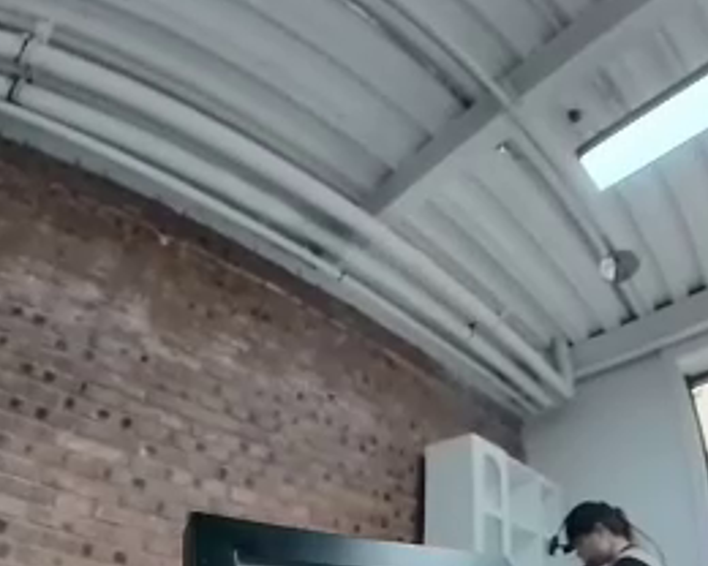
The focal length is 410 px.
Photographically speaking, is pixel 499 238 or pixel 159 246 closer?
pixel 159 246

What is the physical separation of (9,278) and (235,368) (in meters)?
0.847

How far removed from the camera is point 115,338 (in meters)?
1.177

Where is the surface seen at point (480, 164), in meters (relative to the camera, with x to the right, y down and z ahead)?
(0.563, -0.529, 1.983)

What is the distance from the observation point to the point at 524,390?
103.91 inches

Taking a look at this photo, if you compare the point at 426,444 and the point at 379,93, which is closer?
the point at 379,93

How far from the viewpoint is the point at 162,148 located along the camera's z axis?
1.406 meters

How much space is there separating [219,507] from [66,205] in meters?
1.227

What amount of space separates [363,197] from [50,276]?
4.645 feet

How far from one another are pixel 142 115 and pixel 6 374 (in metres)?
1.006

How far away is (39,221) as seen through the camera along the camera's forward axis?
3.944 feet

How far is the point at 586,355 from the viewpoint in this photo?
2783 mm

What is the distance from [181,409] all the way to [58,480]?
1.522 ft

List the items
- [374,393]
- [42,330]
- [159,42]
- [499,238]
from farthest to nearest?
[499,238]
[374,393]
[159,42]
[42,330]

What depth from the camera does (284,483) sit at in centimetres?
134.6

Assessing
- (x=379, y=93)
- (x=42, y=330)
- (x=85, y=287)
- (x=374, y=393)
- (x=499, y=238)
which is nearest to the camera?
(x=42, y=330)

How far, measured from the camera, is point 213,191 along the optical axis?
5.127ft

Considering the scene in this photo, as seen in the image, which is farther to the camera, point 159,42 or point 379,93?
point 379,93

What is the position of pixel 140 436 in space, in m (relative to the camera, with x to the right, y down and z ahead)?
(-0.629, 0.444, 1.063)

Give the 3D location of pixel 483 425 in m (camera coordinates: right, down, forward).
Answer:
(0.823, 0.821, 2.525)

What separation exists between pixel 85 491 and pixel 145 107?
49.47 inches

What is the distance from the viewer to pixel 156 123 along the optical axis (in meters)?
1.402

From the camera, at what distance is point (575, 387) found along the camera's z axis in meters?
2.732
